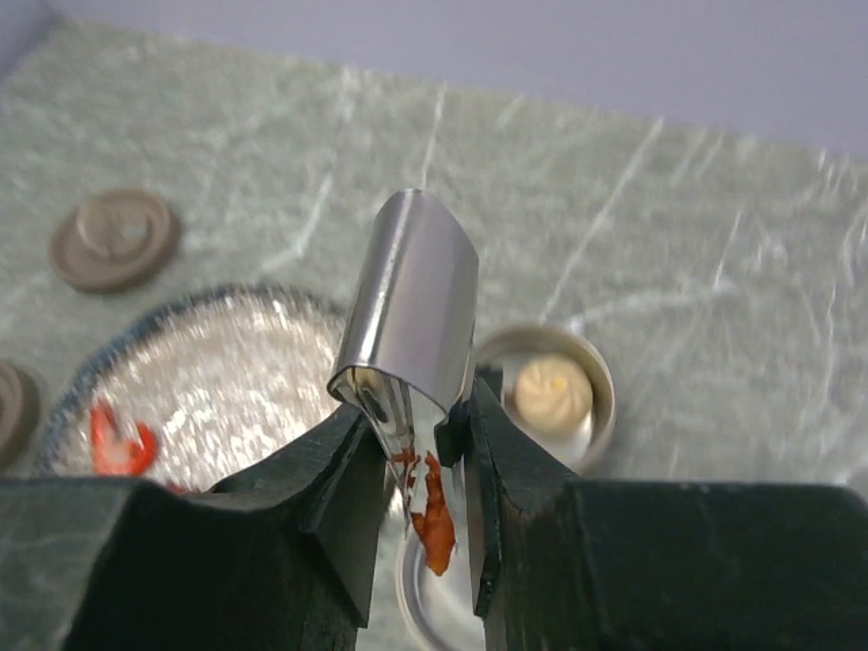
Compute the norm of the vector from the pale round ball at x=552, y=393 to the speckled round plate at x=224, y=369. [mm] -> 266 millimeters.
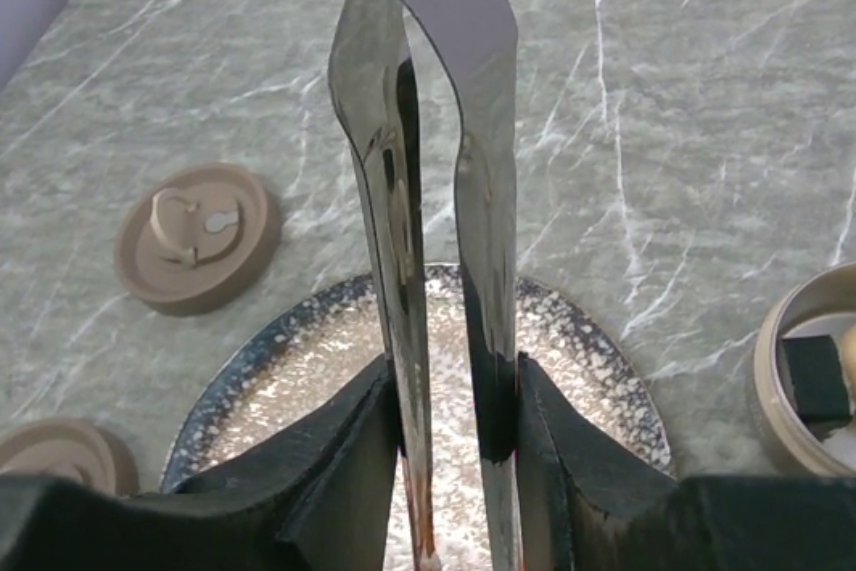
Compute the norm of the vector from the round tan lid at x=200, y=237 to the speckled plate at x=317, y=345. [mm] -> 127 millimeters.
